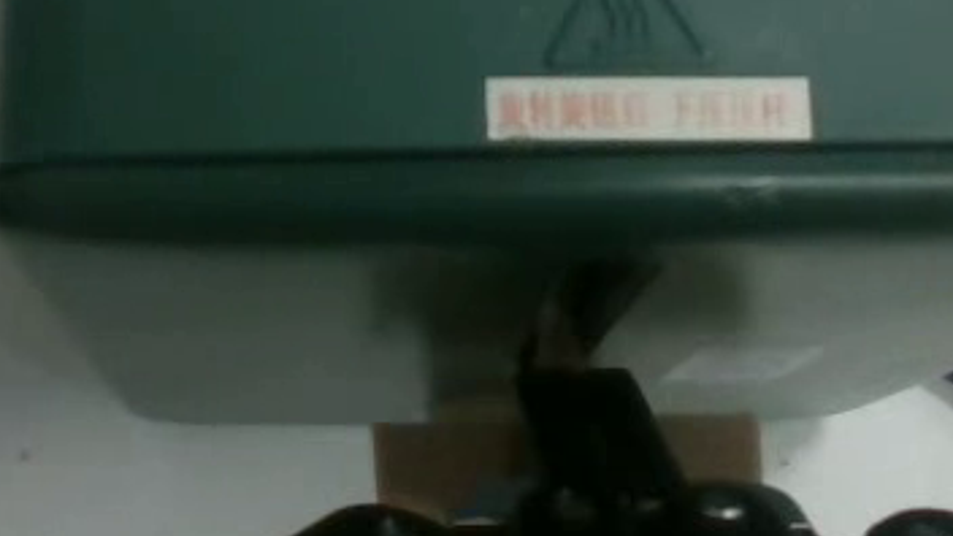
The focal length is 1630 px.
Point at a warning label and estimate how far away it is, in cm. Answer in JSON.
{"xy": [651, 106], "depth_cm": 15.7}
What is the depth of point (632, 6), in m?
0.159
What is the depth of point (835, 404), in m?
0.279
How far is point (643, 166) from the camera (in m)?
0.157
